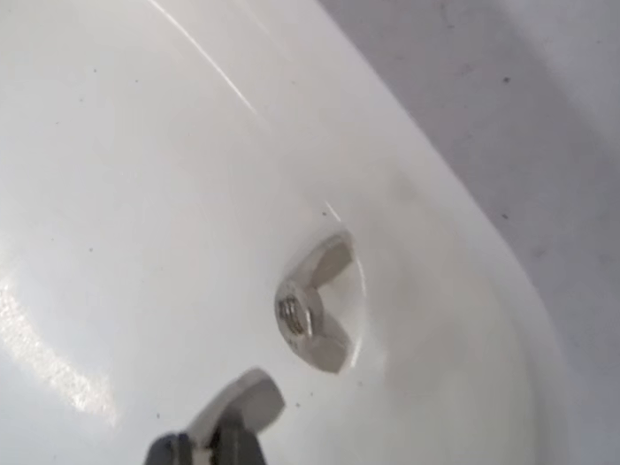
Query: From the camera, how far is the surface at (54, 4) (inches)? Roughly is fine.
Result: 5 inches
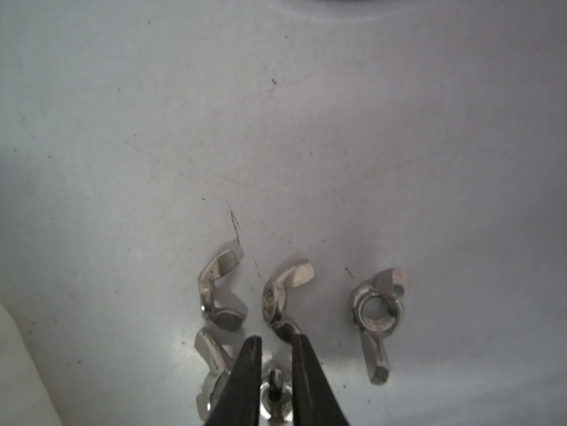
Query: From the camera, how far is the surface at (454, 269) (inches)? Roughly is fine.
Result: 4 inches
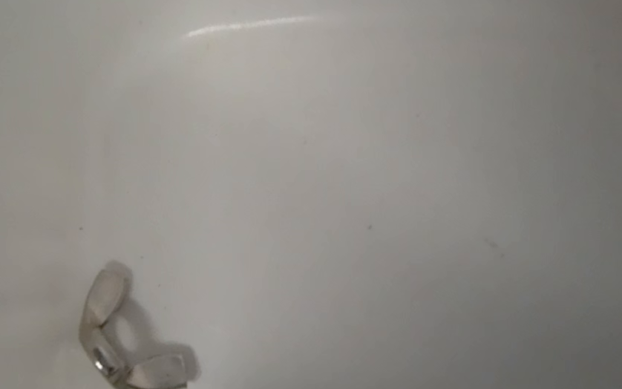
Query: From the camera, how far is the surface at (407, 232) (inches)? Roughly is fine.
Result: 5 inches
